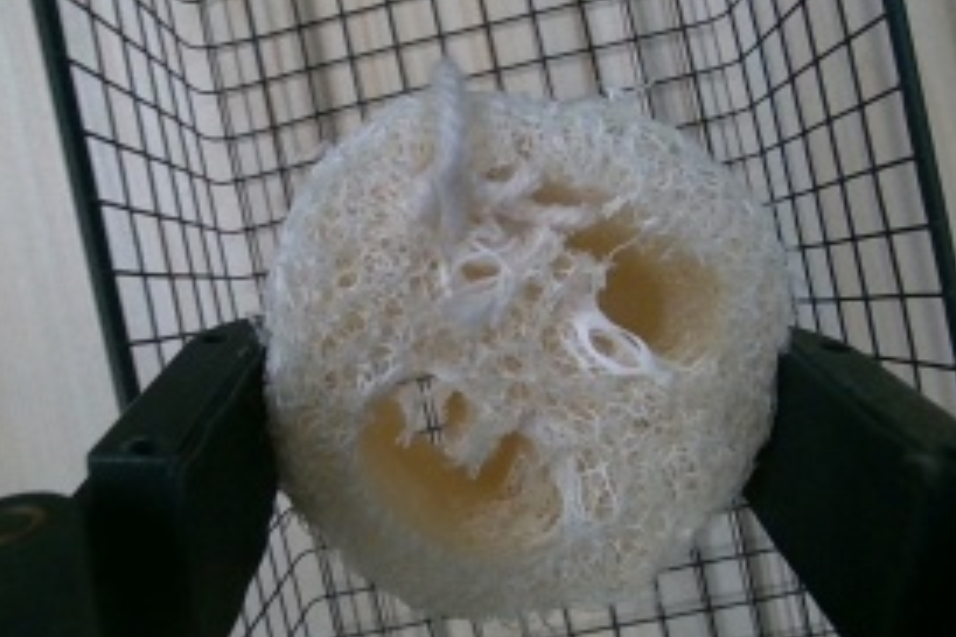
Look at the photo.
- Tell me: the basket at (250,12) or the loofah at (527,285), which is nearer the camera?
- The loofah.
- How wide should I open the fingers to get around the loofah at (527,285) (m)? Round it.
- 0.06 m.
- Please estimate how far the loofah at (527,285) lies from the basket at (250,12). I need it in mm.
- 167 mm.
